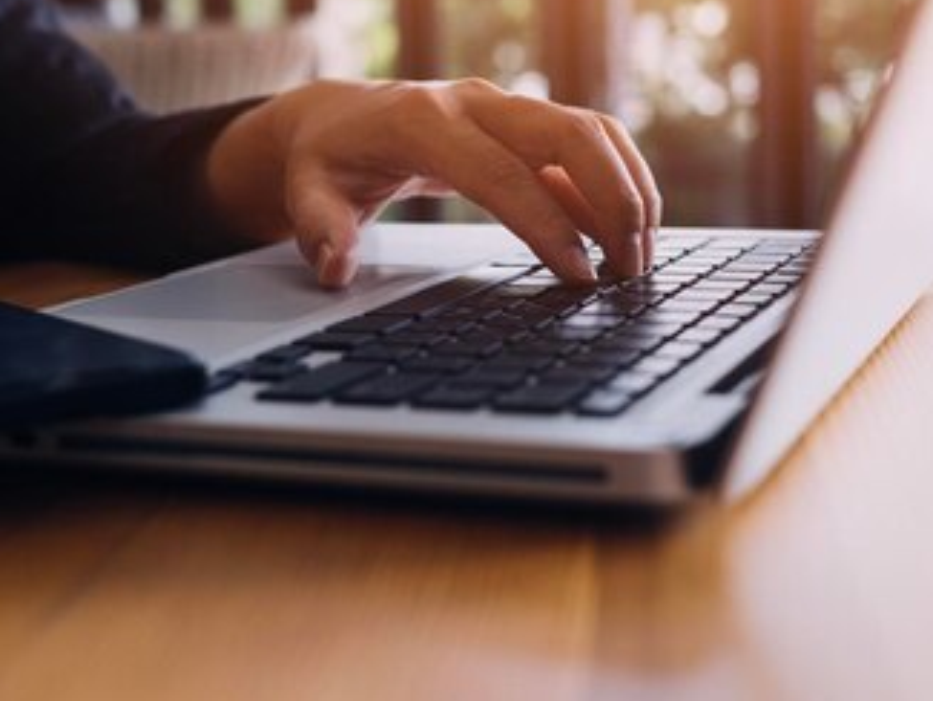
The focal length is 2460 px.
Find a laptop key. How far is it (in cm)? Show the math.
Position in the image: (434, 297)
Edges: (377, 314), (495, 282)
Span in the image = sqrt((495 - 377)**2 + (314 - 282)**2) = 122 px
Real span ~ 4.0 cm
Distance = focal length * real span / span in the image = 2460 * 4.0 / 122 = 80.7 cm
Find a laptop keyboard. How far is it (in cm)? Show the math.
Position in the image: (535, 334)
Edges: (225, 386), (799, 282)
Span in the image = sqrt((799 - 225)**2 + (386 - 282)**2) = 583 px
Real span ~ 17.1 cm
Distance = focal length * real span / span in the image = 2460 * 17.1 / 583 = 72.2 cm
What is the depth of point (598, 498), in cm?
61.8
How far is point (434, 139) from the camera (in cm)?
87.7
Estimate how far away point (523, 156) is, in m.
0.864
